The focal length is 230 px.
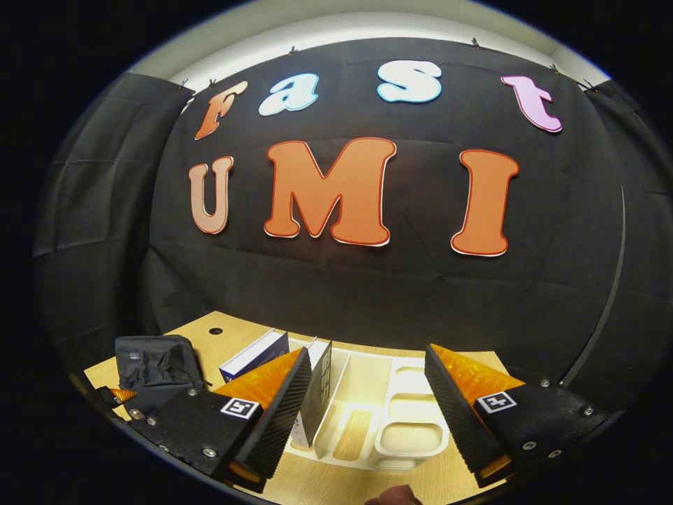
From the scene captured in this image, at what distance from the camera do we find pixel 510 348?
493mm

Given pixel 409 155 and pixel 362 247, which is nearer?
pixel 409 155

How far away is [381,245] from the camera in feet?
1.797

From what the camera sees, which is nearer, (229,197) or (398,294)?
(398,294)

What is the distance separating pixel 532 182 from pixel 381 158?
0.390m

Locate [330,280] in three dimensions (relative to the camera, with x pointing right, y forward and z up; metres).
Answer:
(-0.018, 0.635, -0.091)

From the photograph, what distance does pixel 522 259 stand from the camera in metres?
0.426

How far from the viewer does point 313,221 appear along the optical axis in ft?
1.943

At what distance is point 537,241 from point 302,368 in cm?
60.3

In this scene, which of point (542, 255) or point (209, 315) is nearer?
point (542, 255)

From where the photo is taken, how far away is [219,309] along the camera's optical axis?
2.901 feet

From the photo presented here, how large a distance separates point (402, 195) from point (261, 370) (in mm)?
490

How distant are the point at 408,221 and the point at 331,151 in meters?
0.280

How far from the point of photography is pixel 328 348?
0.341 m

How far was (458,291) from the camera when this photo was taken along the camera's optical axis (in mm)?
514

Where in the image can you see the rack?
(393, 435)

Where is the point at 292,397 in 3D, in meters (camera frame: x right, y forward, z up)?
(-0.026, 0.095, -0.086)

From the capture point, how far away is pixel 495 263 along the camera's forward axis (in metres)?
0.458
